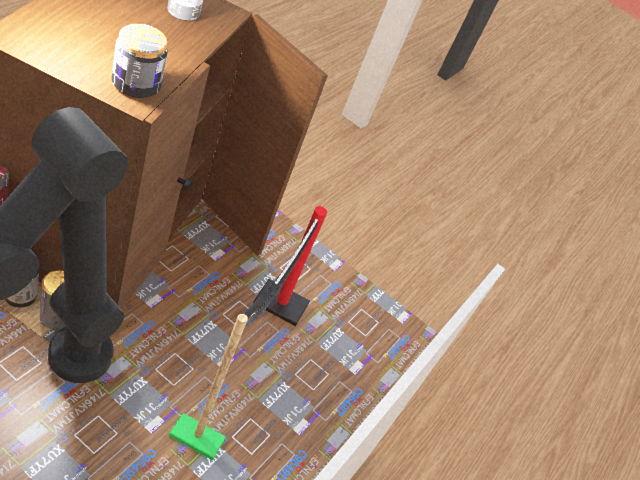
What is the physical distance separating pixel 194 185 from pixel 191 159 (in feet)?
0.56

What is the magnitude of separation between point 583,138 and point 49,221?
10.789 feet

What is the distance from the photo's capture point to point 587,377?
280.0 centimetres

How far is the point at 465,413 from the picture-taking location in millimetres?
2528

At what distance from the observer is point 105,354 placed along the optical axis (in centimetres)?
155.4

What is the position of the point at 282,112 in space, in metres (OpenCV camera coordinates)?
(-0.079, -0.268, 1.633)

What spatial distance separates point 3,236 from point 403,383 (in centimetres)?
72.9

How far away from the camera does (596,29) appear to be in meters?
4.81

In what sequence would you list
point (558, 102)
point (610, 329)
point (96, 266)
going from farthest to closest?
point (558, 102) → point (610, 329) → point (96, 266)

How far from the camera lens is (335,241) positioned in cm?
288.0

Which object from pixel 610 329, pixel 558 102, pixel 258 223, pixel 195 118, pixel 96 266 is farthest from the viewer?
pixel 558 102

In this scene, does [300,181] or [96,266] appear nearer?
[96,266]

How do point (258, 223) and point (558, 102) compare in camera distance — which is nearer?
point (258, 223)

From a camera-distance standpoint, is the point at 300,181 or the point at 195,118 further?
the point at 300,181

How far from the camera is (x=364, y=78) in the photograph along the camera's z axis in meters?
3.25

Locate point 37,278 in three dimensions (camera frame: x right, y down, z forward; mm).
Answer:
(-574, 78, 1578)

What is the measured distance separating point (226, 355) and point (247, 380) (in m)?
0.36

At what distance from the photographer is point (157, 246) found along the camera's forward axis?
67.04 inches

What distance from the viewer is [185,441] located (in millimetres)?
1503

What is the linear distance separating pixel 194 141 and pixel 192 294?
0.36 metres

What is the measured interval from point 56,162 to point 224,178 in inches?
30.91

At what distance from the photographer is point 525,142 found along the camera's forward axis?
3712 millimetres

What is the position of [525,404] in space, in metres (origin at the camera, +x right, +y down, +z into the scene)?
(0.696, 0.557, 2.629)
